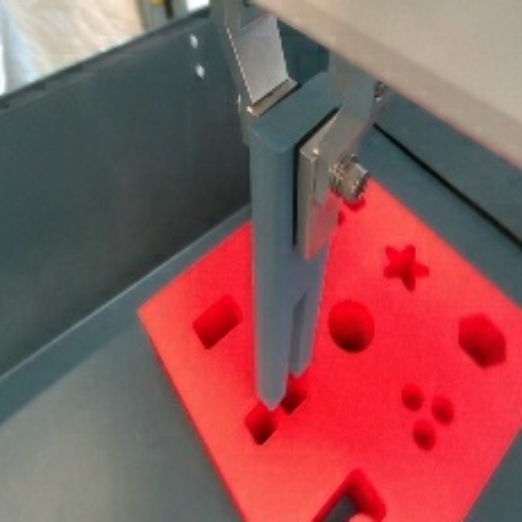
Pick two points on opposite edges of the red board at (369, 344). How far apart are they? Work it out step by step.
Real span ≈ 22.8 cm
Endpoints: (234, 499), (453, 250)
Span in the image = √((453 - 234)² + (499 - 250)²) = 332 px
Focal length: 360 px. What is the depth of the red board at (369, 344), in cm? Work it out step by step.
Depth = focal length · real span / span in the image = 360 · 22.8 / 332 = 24.7 cm
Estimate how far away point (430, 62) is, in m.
0.070
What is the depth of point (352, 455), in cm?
22.4
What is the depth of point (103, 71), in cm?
27.4
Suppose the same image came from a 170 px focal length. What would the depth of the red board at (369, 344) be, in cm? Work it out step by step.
Depth = focal length · real span / span in the image = 170 · 22.8 / 332 = 11.7 cm
